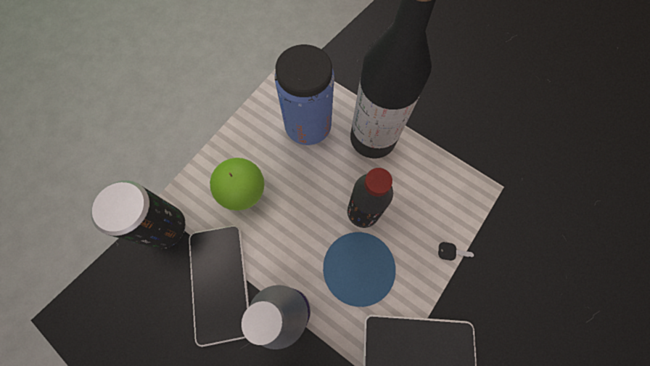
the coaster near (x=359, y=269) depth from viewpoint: 19.2 inches
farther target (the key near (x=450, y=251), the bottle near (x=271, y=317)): the key
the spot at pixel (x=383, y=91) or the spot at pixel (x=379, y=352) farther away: the spot at pixel (x=379, y=352)
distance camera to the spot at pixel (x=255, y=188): 18.6 inches
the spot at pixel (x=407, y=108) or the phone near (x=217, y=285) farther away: the phone near (x=217, y=285)
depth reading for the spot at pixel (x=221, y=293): 18.5 inches
